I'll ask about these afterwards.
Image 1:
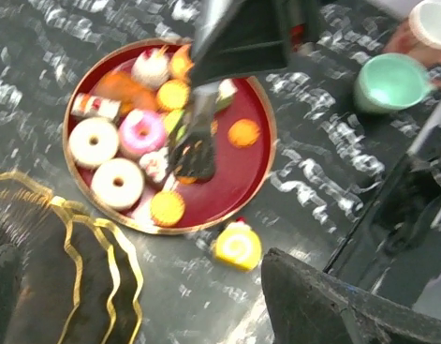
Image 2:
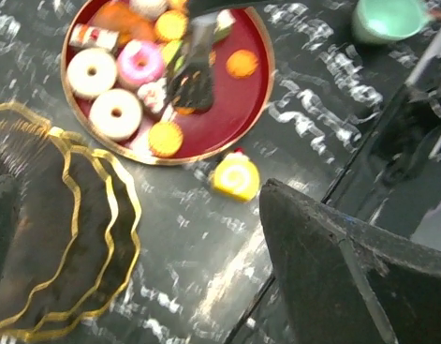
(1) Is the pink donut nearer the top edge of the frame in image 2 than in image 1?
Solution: Yes.
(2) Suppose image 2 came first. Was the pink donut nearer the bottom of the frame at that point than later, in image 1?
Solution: No.
